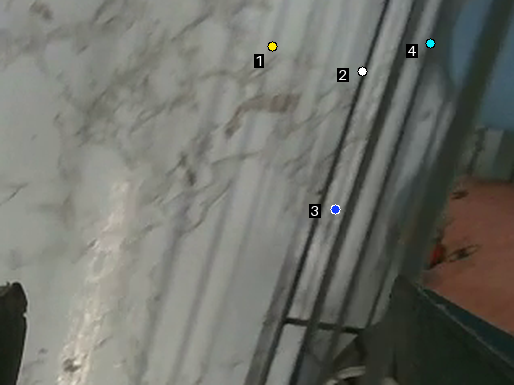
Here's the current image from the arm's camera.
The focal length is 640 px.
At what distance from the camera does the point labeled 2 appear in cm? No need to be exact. 31 cm
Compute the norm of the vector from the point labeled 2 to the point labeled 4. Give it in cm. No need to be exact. 4 cm
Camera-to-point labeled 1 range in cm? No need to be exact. 28 cm
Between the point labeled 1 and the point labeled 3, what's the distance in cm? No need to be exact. 9 cm
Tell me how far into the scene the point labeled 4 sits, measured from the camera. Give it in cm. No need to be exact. 32 cm
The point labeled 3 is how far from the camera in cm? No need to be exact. 31 cm
